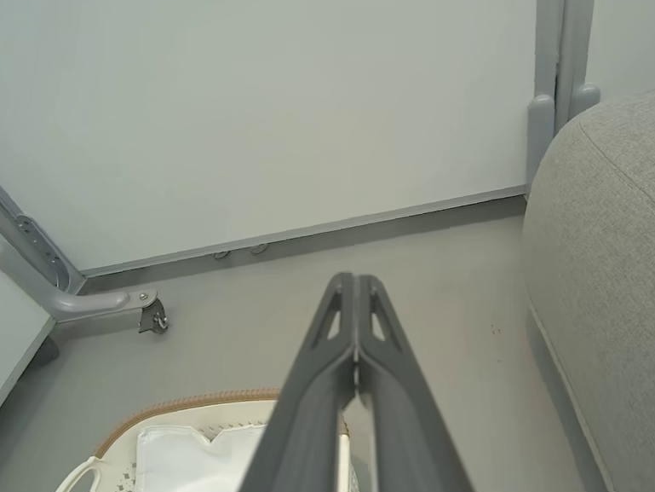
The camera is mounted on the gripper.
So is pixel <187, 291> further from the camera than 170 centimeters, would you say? No
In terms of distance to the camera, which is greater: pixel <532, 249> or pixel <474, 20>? pixel <474, 20>
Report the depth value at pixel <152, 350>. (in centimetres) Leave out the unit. 78.0
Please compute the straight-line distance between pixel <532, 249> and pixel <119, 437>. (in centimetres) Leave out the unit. 51.0
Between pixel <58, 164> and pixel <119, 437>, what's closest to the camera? pixel <119, 437>
